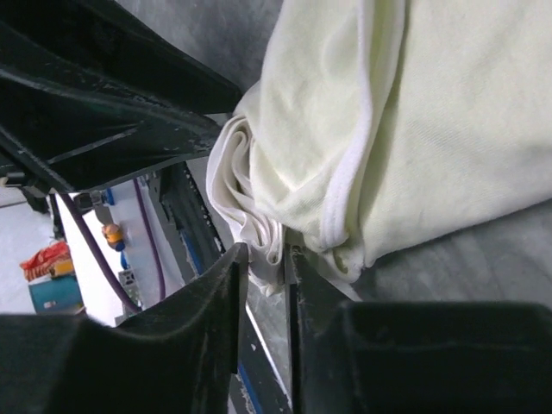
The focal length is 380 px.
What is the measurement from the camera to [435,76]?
0.083 metres

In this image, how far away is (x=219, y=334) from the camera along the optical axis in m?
0.106

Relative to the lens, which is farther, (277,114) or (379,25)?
(277,114)

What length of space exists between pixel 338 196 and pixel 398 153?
0.022 meters

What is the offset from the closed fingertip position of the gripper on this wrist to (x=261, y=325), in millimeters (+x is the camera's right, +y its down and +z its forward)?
(-6, 56, 85)

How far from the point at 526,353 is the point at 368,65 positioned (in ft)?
0.254

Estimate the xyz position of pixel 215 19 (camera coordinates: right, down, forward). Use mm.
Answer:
(-32, -98, 195)

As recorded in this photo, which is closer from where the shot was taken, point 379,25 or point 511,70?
point 511,70

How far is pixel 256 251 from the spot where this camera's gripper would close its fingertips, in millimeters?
5

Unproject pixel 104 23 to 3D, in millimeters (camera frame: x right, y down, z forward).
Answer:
(-71, -77, 156)

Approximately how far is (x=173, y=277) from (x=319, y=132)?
34.3 cm

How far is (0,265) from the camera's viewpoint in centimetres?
312.6

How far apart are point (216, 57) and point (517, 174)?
0.558 feet

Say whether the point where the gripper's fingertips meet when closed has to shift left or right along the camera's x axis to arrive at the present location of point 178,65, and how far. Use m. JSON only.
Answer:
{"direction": "left", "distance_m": 0.041}

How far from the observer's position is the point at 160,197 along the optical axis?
357mm

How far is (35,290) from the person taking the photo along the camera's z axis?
2.581 m

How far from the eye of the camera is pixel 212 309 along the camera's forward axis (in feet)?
0.314

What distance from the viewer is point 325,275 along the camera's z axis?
0.466 ft

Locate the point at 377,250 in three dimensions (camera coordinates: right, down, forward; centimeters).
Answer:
(3.1, 1.3, 11.4)

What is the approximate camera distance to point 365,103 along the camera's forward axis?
0.315 ft

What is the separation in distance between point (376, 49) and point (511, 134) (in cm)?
3.9

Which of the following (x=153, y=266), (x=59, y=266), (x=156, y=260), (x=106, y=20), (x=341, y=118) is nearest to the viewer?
(x=341, y=118)

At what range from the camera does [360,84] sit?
3.80 inches

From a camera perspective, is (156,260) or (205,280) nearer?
(205,280)

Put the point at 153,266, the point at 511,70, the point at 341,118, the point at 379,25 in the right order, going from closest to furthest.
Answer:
the point at 511,70 < the point at 379,25 < the point at 341,118 < the point at 153,266

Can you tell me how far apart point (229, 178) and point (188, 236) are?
18.3 cm

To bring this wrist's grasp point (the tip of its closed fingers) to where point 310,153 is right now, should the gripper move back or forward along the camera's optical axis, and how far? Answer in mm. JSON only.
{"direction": "back", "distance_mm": 26}
